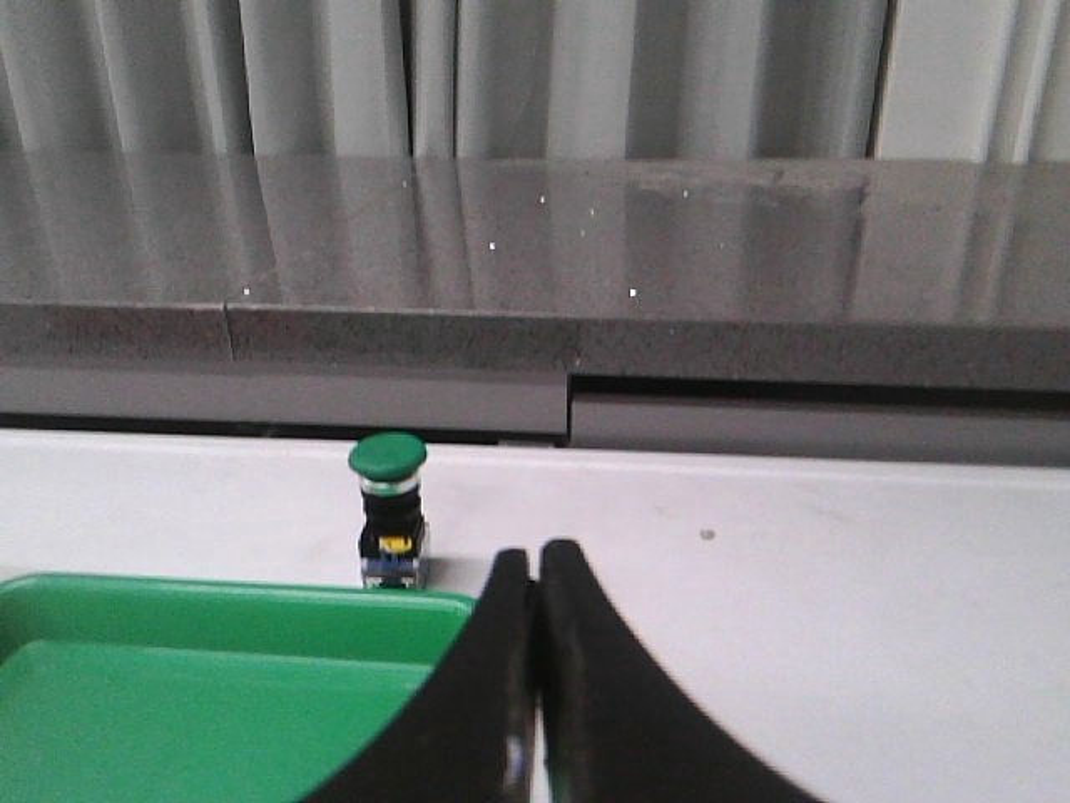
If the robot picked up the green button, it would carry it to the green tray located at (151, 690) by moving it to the left in the frame.
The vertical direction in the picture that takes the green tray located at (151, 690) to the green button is up.
